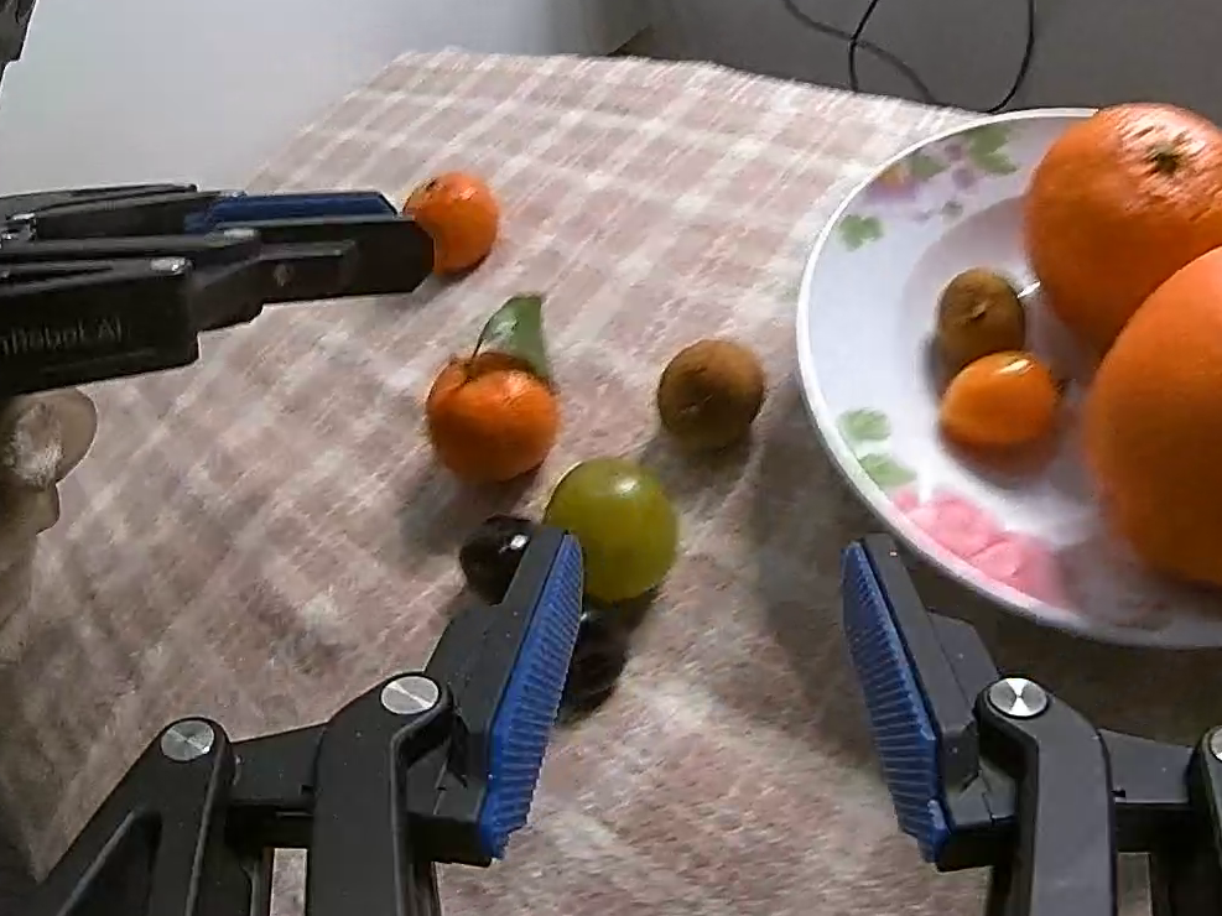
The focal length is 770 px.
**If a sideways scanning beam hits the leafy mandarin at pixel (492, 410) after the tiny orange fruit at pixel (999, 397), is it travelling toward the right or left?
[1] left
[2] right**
1

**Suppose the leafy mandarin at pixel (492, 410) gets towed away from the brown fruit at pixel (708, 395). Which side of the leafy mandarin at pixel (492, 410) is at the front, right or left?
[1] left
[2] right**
1

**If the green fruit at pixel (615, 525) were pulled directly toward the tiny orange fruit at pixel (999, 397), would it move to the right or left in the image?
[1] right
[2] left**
1

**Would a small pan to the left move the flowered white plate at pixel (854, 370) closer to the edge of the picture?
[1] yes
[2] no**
1

